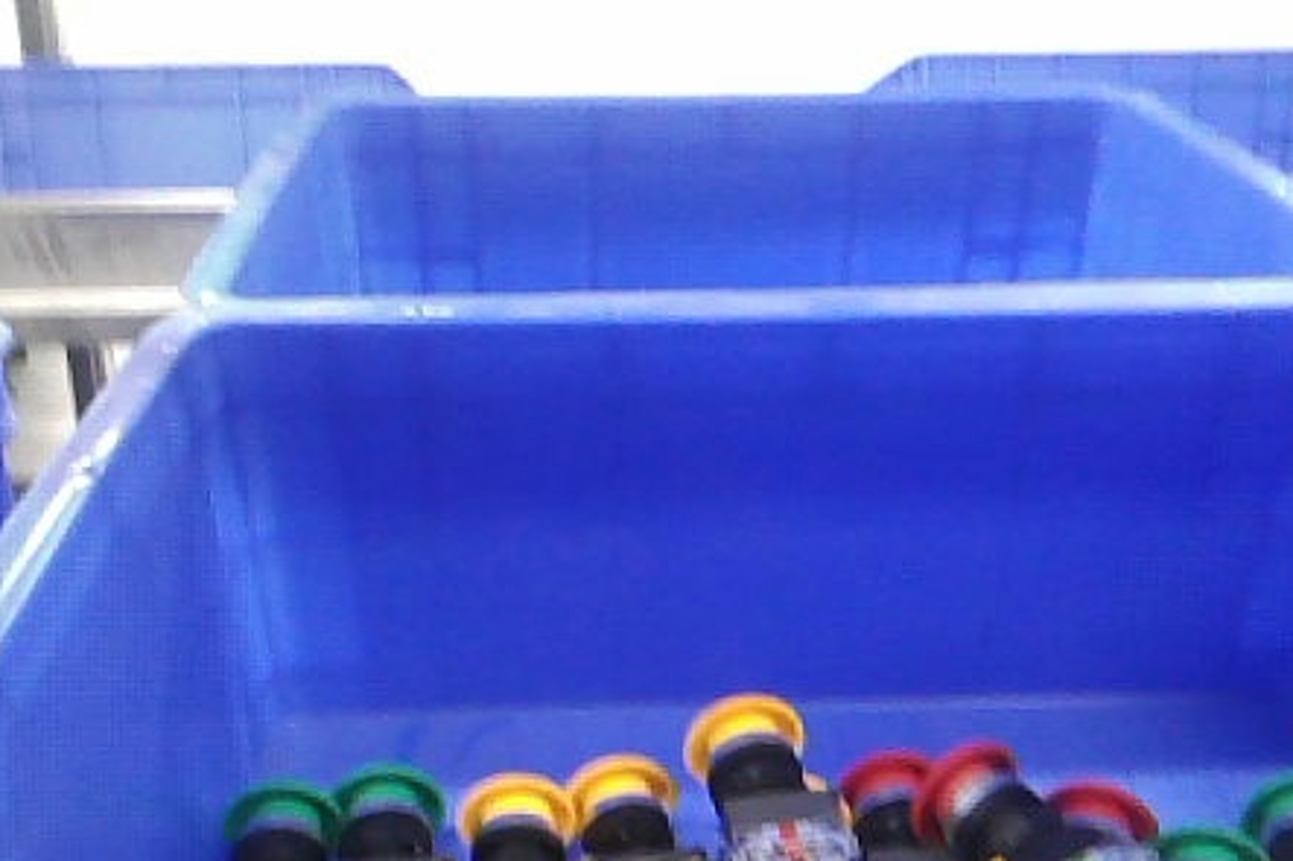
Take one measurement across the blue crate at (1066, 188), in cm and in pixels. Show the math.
Actual size ≈ 42.9 cm
Edges: (239, 201), (1289, 183)
Apparent size = √((1289 - 239)² + (201 - 183)²) = 1050 px
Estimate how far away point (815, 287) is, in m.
0.775
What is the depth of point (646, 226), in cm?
75.5
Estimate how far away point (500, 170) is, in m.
0.736
